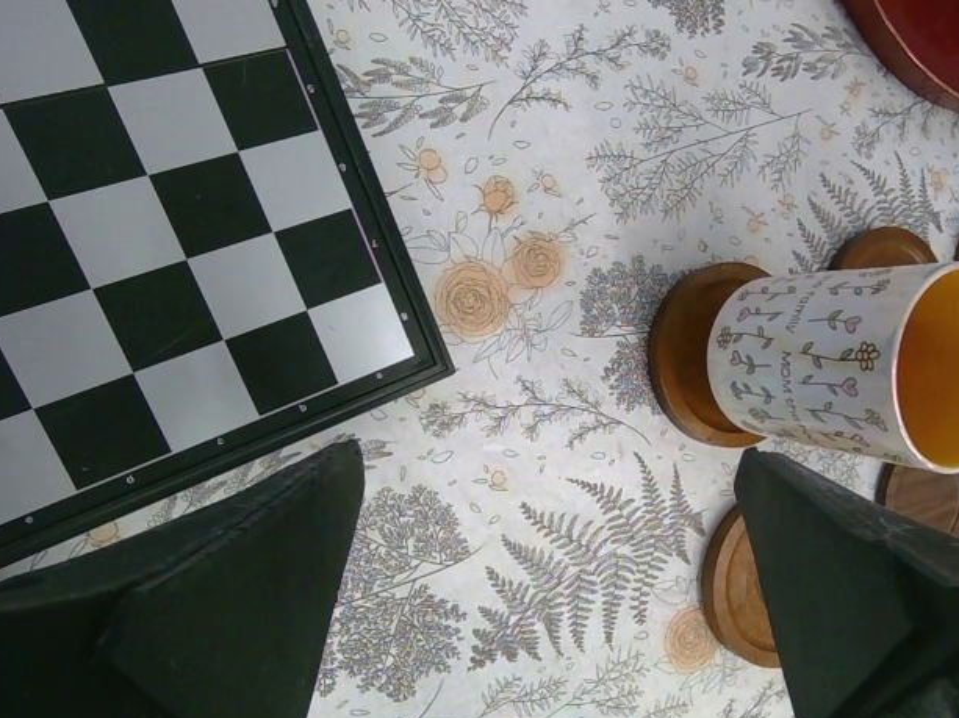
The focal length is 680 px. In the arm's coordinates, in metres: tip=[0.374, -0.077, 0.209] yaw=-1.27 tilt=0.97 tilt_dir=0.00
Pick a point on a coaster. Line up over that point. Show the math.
Coaster: pixel (736, 613)
Where the gripper would land: (395, 432)
Error right in the image ≈ 0.199 m
Error up in the image ≈ -0.110 m
Image right, in the arm's axes = (cos(yaw), sin(yaw)) = (cos(-1.27), sin(-1.27)) = (0.296, -0.955)
Image up, in the arm's axes = (-sin(yaw), cos(yaw)) = (0.955, 0.296)
Move = error right × image right + error up × image up = 0.199 × (0.296, -0.955) + (-0.110) × (0.955, 0.296) = (-0.046, -0.223) m
Goal = tip + move = (0.374, -0.077) + (-0.046, -0.223) = (0.328, -0.300) m
Length of the move = √((-0.046)² + (-0.223)²) = 0.228 m
Already lined up (within 0.02 m)? 0.228 ≥ 0.02, so no
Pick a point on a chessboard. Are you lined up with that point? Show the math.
Chessboard: pixel (165, 312)
Where the gripper would land: (395, 432)
Error right in the image ≈ -0.098 m
Error up in the image ≈ 0.050 m
Image right, in the arm's axes = (cos(yaw), sin(yaw)) = (cos(-1.27), sin(-1.27)) = (0.296, -0.955)
Image up, in the arm's axes = (-sin(yaw), cos(yaw)) = (0.955, 0.296)
Move = error right × image right + error up × image up = -0.098 × (0.296, -0.955) + 0.050 × (0.955, 0.296) = (0.019, 0.108) m
Goal = tip + move = (0.374, -0.077) + (0.019, 0.108) = (0.393, 0.031) m
Length of the move = √(0.019² + 0.108²) = 0.110 m
Lined up (within 0.02 m)? 0.110 ≥ 0.02, so no
